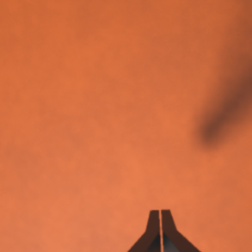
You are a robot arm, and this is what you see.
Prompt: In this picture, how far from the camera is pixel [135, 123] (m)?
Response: 0.178

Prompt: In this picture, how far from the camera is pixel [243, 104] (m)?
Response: 0.159

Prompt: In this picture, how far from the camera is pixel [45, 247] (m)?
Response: 0.212

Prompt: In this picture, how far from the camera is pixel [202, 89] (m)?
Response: 0.163

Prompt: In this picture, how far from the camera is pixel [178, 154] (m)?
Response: 0.174

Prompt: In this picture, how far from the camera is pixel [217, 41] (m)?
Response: 0.157

